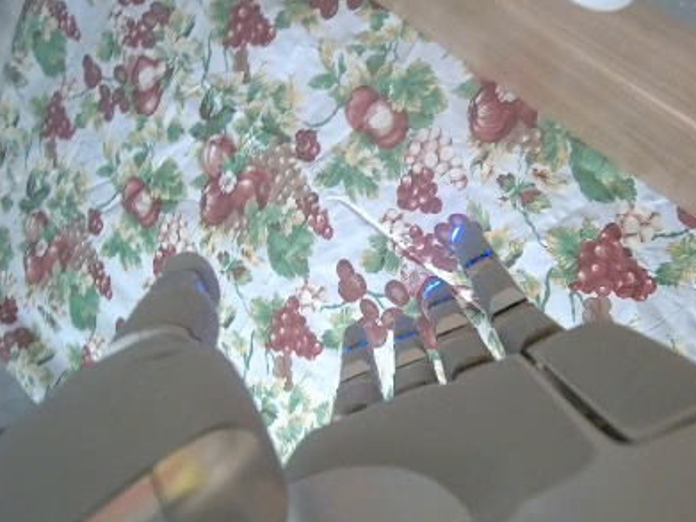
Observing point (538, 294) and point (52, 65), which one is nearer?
point (538, 294)

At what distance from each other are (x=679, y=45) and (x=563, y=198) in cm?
24.1

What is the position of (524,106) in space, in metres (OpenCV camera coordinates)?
(0.218, -0.174, 0.474)

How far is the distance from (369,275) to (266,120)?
264 mm

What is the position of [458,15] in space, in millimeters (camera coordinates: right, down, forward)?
(114, -227, 405)

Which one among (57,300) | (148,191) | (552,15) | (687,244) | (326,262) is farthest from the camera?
(57,300)

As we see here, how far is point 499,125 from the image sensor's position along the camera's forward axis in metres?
0.482

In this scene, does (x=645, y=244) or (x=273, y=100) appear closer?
(x=645, y=244)

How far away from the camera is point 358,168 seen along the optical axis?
551mm

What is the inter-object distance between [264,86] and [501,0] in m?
0.382

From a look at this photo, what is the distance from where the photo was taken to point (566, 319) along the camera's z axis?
0.441m

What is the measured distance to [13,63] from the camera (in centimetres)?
84.6

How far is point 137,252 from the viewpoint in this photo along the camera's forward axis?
0.708m

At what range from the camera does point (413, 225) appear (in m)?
0.515

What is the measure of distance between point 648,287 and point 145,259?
2.390 ft

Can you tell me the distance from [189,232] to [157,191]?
0.300ft

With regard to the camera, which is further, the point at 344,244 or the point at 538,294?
the point at 344,244

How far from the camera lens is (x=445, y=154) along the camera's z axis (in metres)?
0.505

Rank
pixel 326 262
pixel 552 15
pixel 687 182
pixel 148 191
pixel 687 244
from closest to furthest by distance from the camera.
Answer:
pixel 552 15 < pixel 687 182 < pixel 687 244 < pixel 326 262 < pixel 148 191

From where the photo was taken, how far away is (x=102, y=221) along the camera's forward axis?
745 mm

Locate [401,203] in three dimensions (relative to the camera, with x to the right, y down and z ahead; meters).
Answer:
(0.073, -0.068, 0.523)

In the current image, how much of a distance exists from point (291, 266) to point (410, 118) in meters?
0.248

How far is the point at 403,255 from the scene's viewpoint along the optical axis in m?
0.518
